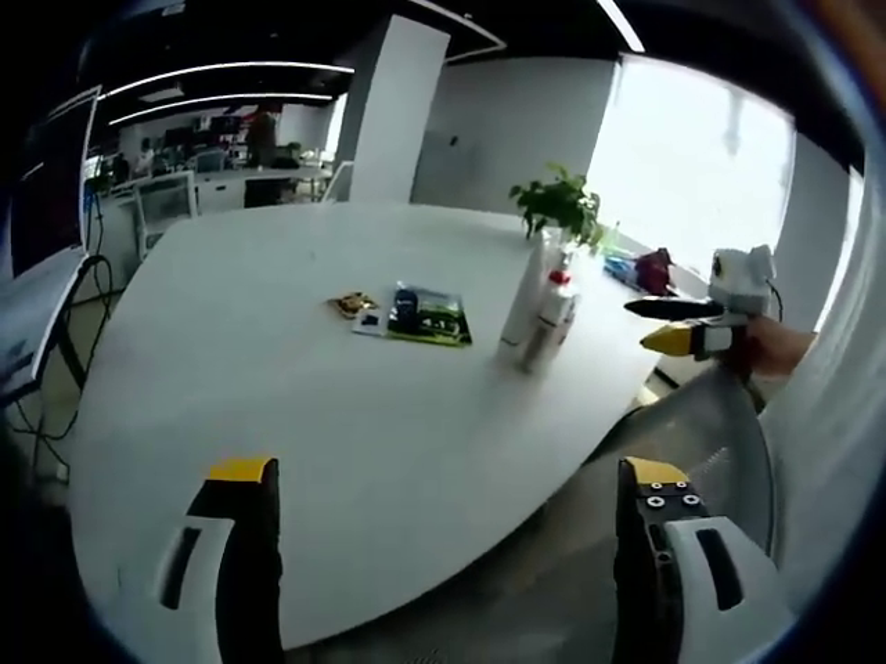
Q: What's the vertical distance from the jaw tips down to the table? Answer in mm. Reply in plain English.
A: The fingertips are 122 mm off the table.
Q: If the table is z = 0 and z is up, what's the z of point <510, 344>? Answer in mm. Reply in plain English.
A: Point <510, 344> is 33 mm above the table.
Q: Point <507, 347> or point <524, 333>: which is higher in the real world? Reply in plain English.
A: Of point <507, 347> and point <524, 333>, point <524, 333> is higher.
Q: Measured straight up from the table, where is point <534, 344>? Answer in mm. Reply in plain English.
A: Point <534, 344> is 47 mm above the table.
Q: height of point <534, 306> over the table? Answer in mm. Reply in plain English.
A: Measured up from the table, point <534, 306> is at 94 mm.
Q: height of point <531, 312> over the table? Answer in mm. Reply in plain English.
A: Measured up from the table, point <531, 312> is at 84 mm.
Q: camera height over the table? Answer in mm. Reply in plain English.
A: The camera is 230 mm above the table.
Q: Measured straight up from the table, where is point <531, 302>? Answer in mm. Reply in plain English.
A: Point <531, 302> is 97 mm above the table.
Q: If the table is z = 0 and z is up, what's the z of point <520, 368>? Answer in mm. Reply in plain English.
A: Measured up from the table, point <520, 368> is at 0 mm.
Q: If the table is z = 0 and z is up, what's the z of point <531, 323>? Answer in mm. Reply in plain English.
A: Measured up from the table, point <531, 323> is at 71 mm.
